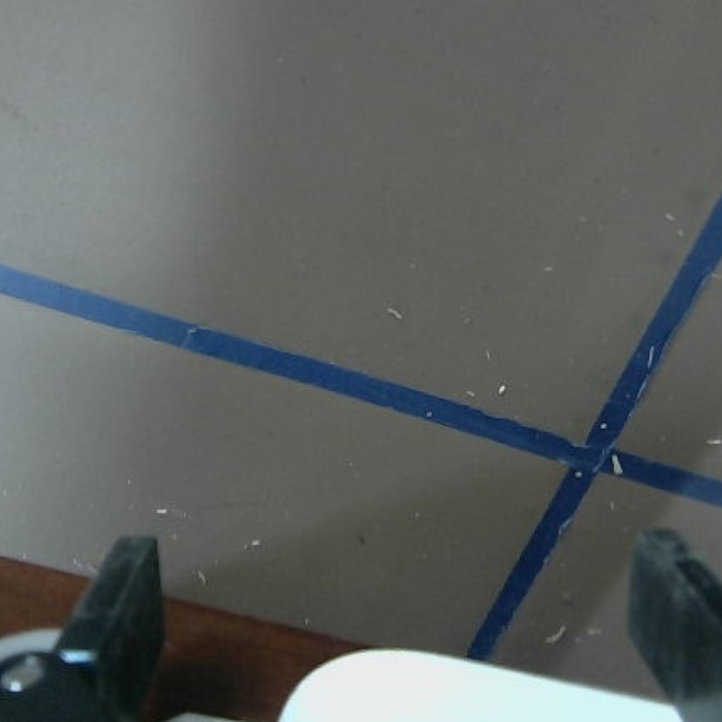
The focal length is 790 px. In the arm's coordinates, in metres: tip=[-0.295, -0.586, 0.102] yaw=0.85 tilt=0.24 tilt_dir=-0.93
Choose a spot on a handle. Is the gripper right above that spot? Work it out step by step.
Handle: at (463, 704)
Going straight down, the gripper lands at: (396, 331)
Gap right in the picture ≈ 0.013 m
Gap up in the picture ≈ -0.036 m
Picture right, in the arm's axes = (cos(yaw), sin(yaw)) = (cos(0.85), sin(0.85)) = (0.660, 0.751)
Picture up, in the arm's axes = (-sin(yaw), cos(yaw)) = (-0.751, 0.660)
Move = gap right · picture right + gap up · picture up = 0.013 · (0.660, 0.751) + (-0.036) · (-0.751, 0.660) = (0.036, -0.014) m
New position = tip + move = (-0.295, -0.586) + (0.036, -0.014) = (-0.259, -0.600) m
Distance to move = √(0.036² + (-0.014)²) = 0.039 m
Lined up (within 0.02 m)? 0.039 ≥ 0.02, so no
